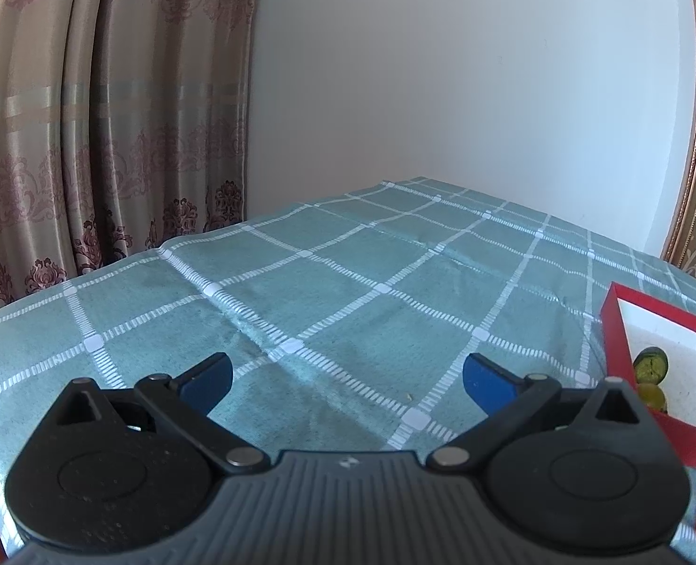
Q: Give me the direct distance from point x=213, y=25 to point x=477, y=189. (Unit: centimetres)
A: 82.4 cm.
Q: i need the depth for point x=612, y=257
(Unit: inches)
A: 17.5 in.
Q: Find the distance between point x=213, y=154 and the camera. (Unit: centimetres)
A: 92.2 cm.
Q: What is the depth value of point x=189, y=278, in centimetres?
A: 27.2 cm.
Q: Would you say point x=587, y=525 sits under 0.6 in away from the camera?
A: No.
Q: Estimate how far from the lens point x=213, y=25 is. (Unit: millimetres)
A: 693 mm.
